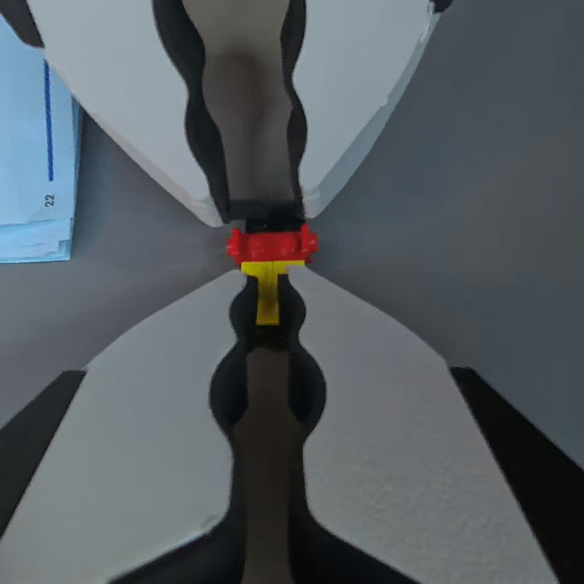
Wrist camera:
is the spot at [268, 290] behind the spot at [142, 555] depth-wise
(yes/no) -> yes
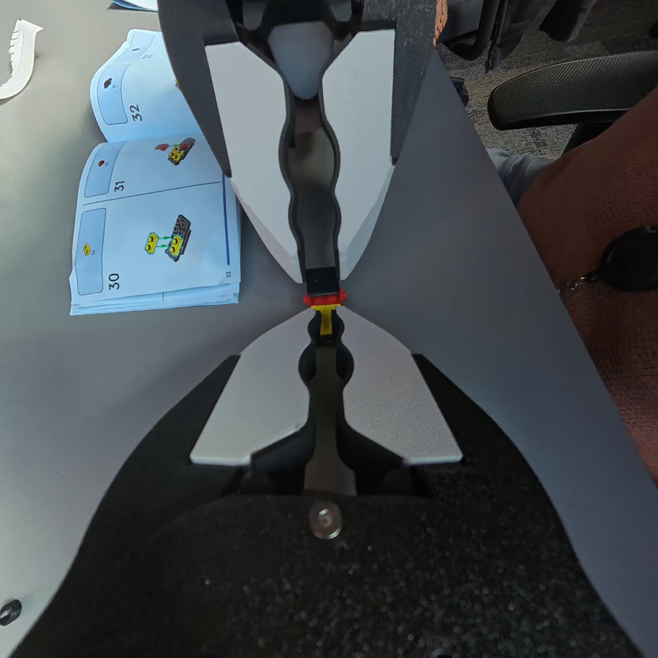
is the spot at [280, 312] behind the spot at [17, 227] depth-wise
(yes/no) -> no
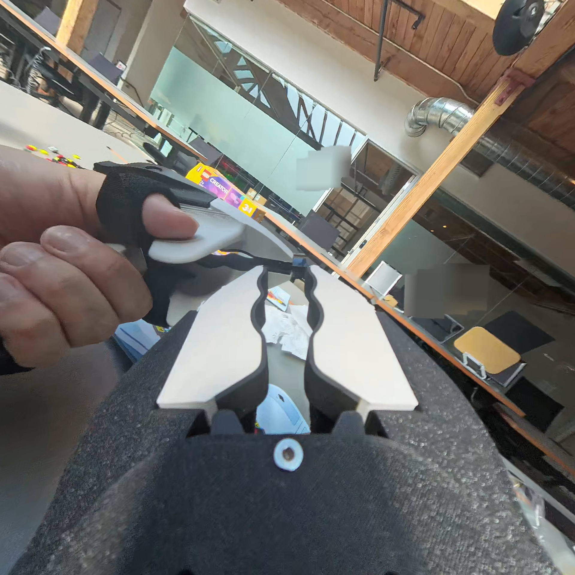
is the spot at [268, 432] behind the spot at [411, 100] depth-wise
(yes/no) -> no
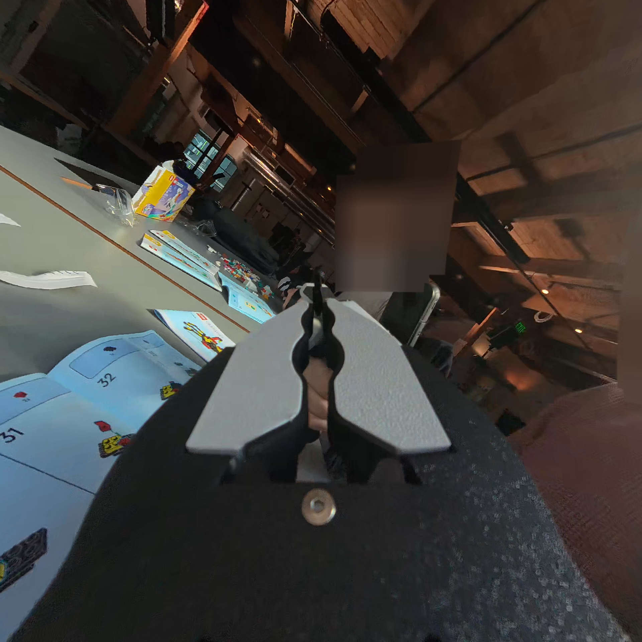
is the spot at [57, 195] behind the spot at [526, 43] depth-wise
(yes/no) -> no
